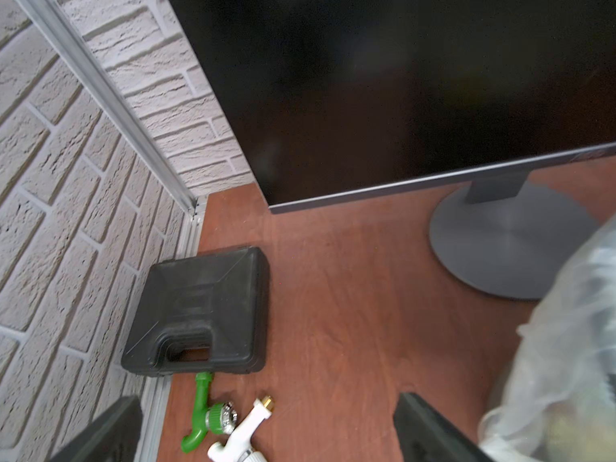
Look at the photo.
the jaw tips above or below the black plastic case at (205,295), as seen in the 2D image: below
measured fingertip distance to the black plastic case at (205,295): 36.3 centimetres
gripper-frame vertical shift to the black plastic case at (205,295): 17.9 centimetres down
